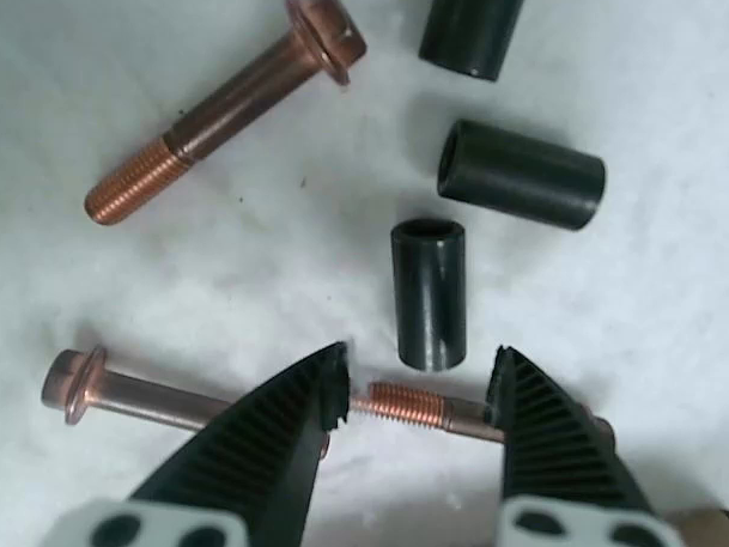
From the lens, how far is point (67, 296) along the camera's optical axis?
14.4 cm

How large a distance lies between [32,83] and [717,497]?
23.3 cm

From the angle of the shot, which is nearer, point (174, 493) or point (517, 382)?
point (174, 493)

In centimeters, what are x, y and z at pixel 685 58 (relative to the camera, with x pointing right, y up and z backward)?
(7.6, 5.1, -12.6)

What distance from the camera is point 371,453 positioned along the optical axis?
0.167m

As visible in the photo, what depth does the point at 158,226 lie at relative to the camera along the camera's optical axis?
13.7cm

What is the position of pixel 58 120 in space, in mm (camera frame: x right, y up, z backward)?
(-71, 35, -127)

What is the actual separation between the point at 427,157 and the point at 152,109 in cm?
6.5

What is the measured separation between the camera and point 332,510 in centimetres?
17.6

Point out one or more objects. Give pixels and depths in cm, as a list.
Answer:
- black sleeve (429, 293): 12.7 cm
- bolt (399, 405): 14.7 cm

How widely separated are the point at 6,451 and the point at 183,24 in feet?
0.443

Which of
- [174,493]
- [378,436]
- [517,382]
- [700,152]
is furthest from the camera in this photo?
[378,436]

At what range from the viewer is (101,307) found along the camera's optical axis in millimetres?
146

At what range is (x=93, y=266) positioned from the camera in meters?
0.141

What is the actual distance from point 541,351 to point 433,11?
0.314 feet

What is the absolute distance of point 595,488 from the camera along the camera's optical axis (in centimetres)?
8.4

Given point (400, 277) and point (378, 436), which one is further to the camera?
point (378, 436)

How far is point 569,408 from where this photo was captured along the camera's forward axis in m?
0.104
